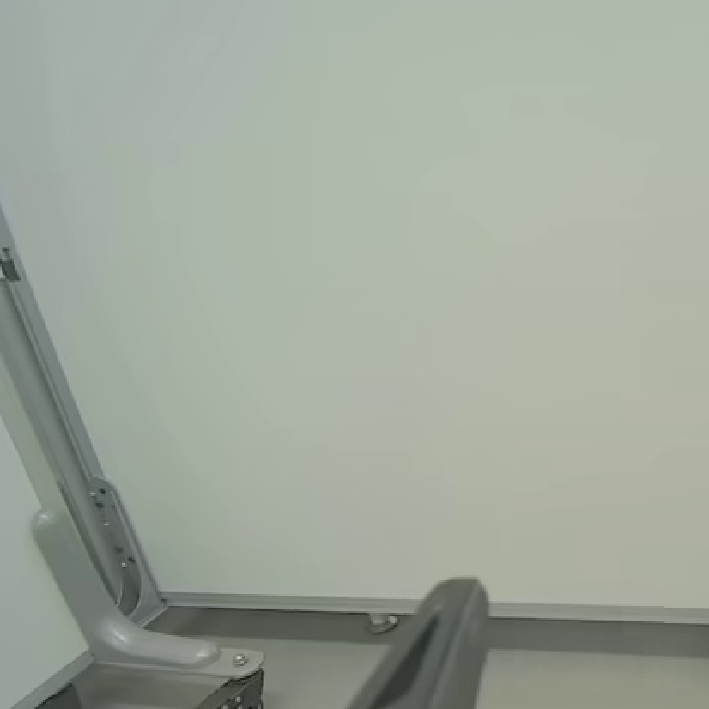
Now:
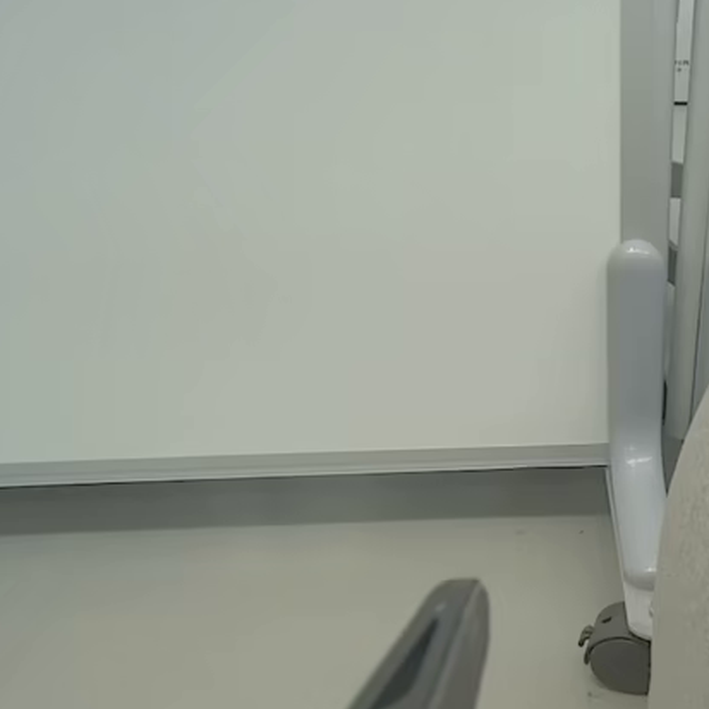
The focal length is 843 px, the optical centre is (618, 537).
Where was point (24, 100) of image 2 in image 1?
[572, 387]
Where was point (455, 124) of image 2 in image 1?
out of view
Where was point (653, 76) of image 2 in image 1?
out of view
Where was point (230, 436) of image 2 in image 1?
[653, 593]
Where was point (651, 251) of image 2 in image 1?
out of view
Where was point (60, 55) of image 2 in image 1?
[598, 363]
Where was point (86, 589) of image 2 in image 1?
[546, 691]
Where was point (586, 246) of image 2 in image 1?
out of view
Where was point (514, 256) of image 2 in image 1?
out of view
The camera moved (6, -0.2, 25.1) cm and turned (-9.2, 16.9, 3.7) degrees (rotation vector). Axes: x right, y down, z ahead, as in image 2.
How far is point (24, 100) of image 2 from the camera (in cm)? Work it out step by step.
Same point in image 1: (572, 387)
Lens distortion: too large to triangulate
Depth by eye ≈ 48.3 cm
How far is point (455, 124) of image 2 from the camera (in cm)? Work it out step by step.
Same point in image 1: out of view, so can't triangulate
Depth by eye ≈ 51.1 cm
